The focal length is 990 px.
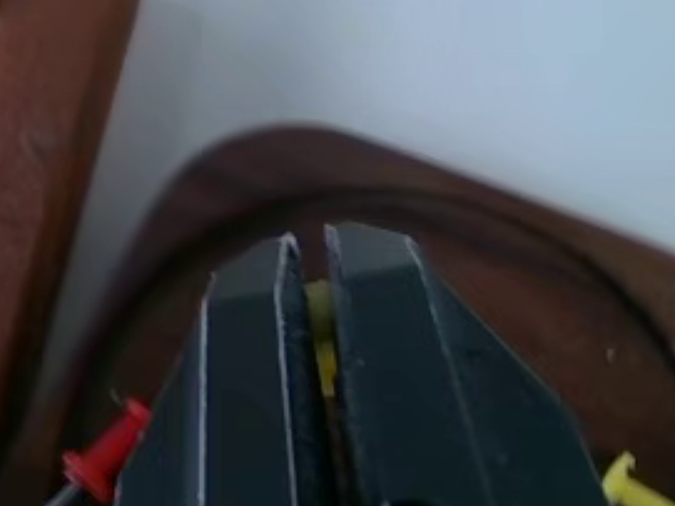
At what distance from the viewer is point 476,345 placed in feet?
0.25

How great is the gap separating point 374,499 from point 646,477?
10.4 centimetres

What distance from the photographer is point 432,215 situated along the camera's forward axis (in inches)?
6.41

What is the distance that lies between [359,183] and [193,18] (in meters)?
0.07

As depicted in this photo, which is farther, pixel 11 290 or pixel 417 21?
pixel 417 21

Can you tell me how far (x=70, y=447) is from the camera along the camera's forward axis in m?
0.15

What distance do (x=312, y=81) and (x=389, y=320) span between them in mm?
128

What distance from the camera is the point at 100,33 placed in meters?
0.18

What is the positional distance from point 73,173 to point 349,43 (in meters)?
0.07

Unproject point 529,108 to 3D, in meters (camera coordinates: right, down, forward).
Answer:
(0.037, -0.028, 0.199)

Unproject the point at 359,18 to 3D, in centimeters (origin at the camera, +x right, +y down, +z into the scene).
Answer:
(0.4, -4.9, 20.7)

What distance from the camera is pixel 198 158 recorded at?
0.17 m

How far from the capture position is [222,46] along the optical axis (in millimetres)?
201

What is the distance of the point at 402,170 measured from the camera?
16.4cm

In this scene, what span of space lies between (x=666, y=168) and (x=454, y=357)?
0.13m

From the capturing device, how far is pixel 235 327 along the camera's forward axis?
8.0 centimetres

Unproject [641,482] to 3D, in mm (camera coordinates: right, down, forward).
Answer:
(45, 34, 156)

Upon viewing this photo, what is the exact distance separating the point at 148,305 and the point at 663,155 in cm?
10.3

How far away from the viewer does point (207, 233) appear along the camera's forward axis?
6.22 inches
